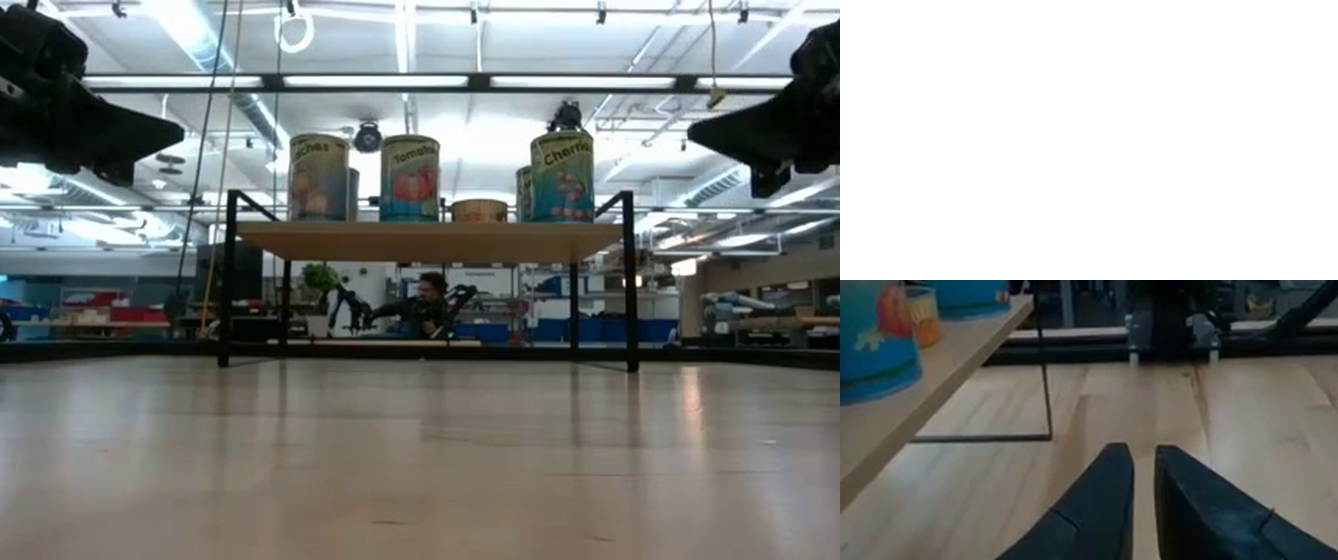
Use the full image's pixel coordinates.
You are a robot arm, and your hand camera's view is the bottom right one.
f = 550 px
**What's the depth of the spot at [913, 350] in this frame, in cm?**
29.7 centimetres

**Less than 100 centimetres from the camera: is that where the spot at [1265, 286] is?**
no

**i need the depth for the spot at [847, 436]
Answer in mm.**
245 millimetres

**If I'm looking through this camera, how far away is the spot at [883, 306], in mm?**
269 millimetres

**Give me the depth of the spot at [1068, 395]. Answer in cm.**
67.3 centimetres

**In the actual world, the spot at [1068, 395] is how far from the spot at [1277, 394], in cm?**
24.6 centimetres

